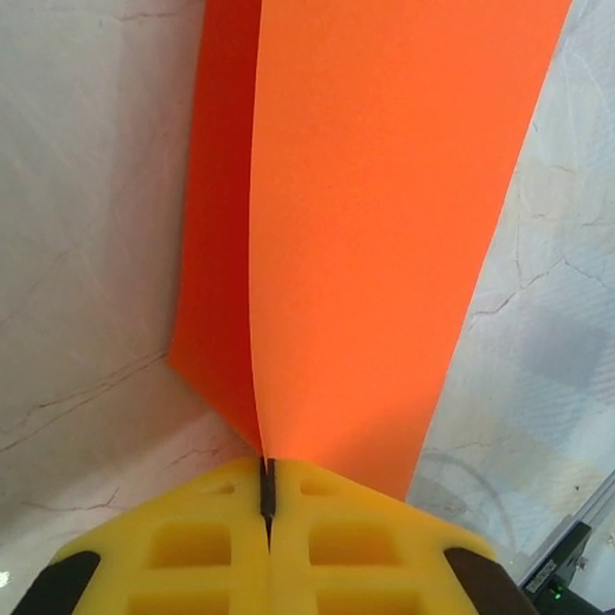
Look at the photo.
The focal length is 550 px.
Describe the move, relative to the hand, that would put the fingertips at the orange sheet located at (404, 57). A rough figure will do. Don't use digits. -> right two centimetres, up seven centimetres, forward four centimetres
